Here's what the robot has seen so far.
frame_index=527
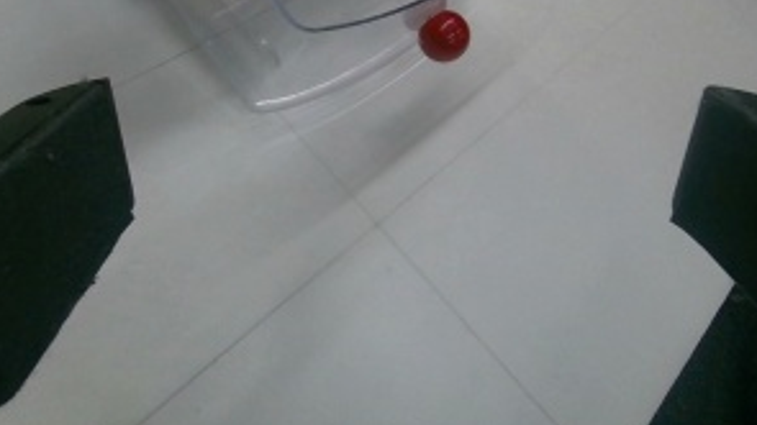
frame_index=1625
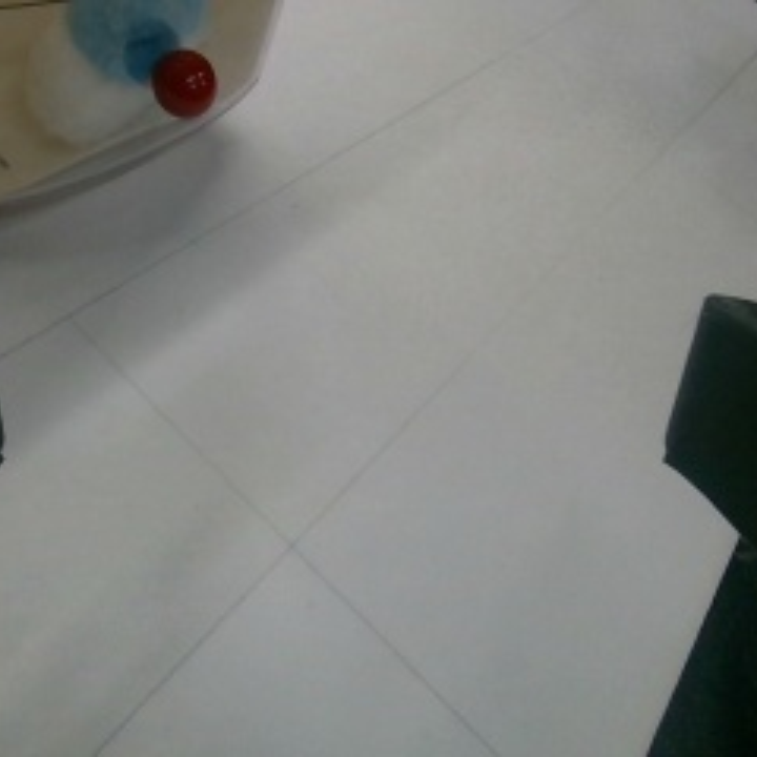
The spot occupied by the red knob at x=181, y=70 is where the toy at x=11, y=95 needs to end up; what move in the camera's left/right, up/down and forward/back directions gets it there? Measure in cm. right 4.2 centimetres, up 0.9 centimetres, forward 0.7 centimetres
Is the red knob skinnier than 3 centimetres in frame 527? yes
